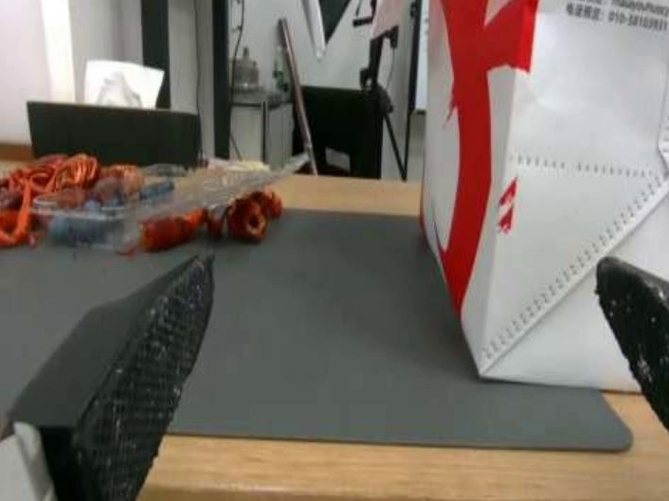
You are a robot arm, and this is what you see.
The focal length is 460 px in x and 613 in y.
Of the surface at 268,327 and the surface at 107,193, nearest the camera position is the surface at 268,327.
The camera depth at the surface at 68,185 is 50 cm.
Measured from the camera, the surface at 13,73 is 79 cm away.
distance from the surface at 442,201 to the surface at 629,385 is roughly 15 cm
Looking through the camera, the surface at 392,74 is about 263 cm away.
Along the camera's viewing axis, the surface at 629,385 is 26 cm out.
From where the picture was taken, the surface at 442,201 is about 35 cm away.
